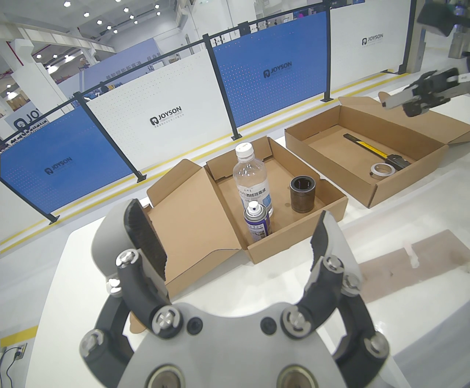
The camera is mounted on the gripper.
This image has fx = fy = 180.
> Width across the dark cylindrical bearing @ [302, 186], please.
4.7cm.
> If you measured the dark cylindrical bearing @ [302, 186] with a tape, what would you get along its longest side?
8.1cm.
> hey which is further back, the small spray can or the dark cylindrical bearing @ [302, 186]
The dark cylindrical bearing.
